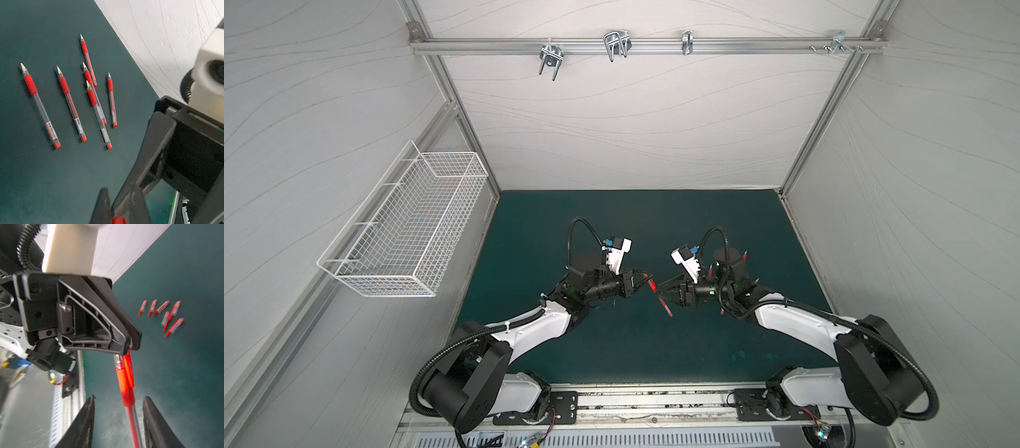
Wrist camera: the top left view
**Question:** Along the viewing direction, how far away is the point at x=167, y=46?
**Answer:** 631 millimeters

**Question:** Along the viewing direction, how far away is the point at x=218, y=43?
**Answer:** 108 millimeters

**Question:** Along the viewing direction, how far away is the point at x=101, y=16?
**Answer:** 609 millimeters

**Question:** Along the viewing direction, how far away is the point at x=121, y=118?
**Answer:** 447 millimeters

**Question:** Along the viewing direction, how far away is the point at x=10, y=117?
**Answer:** 267 millimeters

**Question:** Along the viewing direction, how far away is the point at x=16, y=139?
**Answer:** 261 millimeters

